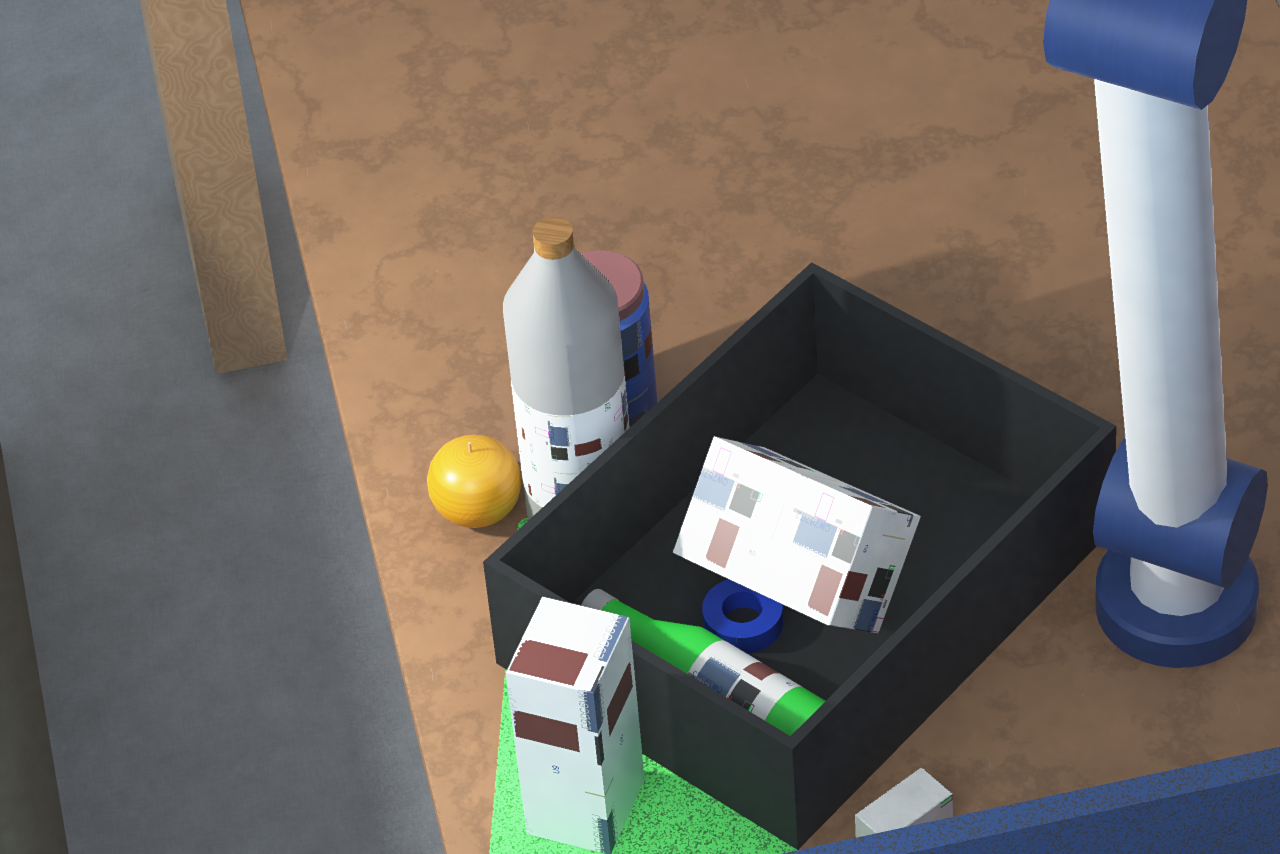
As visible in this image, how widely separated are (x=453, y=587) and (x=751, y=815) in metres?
0.34

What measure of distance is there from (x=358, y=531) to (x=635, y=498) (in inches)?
46.43

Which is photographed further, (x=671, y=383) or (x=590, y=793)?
(x=671, y=383)

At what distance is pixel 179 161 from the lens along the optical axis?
177.32 inches

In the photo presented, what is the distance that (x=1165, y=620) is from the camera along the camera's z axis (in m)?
3.33

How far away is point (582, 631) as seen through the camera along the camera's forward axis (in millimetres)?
3158

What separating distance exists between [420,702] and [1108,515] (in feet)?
1.80

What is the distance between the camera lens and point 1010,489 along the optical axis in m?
3.48

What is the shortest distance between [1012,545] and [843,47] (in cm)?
69.9

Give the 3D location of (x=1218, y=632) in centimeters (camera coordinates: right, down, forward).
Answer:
(44.1, 15.7, 332.6)

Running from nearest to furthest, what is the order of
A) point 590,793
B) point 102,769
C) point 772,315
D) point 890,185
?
point 590,793 < point 772,315 < point 890,185 < point 102,769

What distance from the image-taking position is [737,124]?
3793 millimetres

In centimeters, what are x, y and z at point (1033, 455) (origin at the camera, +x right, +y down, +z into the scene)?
(31.1, 2.3, 344.3)

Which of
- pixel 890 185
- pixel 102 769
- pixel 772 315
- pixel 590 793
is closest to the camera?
pixel 590 793

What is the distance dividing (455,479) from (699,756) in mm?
333

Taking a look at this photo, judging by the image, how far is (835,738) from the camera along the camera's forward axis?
10.540ft

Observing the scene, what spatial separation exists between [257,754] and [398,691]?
158 millimetres

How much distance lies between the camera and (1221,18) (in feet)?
9.13

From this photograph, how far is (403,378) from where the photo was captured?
360.8cm

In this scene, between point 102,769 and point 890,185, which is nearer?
point 890,185

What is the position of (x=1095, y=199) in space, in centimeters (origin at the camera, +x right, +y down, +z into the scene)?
(38.7, -19.3, 370.3)

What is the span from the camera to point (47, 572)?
4.56 meters
